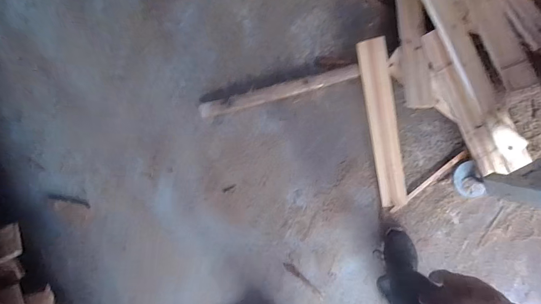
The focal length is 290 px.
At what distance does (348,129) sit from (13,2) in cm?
104.1

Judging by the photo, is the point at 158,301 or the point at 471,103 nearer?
the point at 471,103

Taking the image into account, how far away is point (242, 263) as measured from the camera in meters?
0.920

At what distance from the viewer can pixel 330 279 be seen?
927 mm

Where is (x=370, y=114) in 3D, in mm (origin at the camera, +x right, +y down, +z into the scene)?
(293, -111, 850)

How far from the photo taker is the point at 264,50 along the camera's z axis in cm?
87.7

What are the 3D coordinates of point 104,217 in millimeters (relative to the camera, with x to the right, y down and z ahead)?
(-514, 204, 902)

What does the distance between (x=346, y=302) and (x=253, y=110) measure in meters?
0.674

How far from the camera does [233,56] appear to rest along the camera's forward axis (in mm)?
879

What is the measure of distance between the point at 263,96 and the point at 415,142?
49.8 centimetres

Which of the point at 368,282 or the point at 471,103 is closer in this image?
the point at 471,103

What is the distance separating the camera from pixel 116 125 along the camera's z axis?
0.876 meters

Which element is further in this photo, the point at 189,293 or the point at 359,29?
the point at 189,293

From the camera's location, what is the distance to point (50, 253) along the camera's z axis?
0.856 metres

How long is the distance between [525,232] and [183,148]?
3.638ft

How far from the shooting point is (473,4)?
31.33 inches

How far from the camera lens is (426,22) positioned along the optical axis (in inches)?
31.43

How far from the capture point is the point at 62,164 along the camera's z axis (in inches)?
33.69

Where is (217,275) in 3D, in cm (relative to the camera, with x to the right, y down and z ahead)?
(-16.7, 38.9, 91.4)

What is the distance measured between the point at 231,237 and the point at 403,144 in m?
0.612

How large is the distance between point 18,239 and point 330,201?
819 mm
